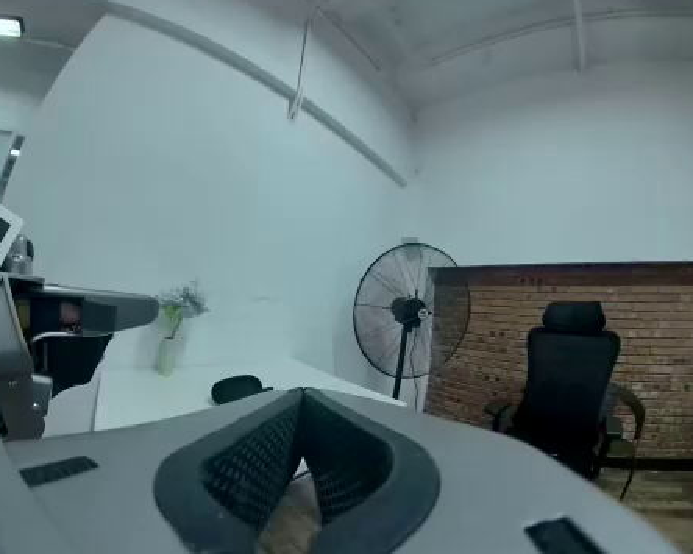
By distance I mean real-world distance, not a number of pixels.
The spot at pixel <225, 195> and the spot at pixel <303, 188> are 45 cm apart.
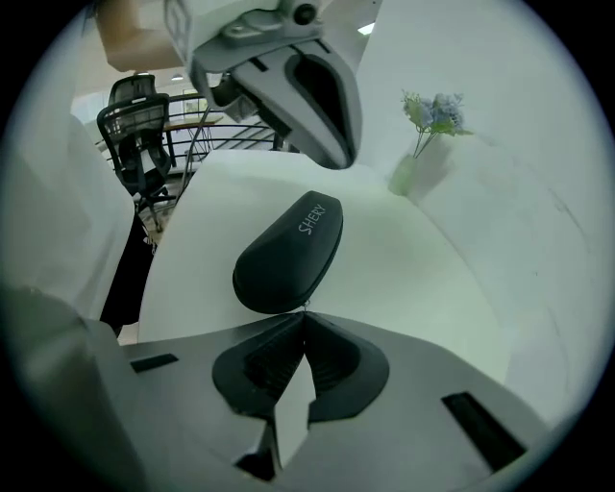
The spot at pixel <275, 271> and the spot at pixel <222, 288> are 6 cm apart.
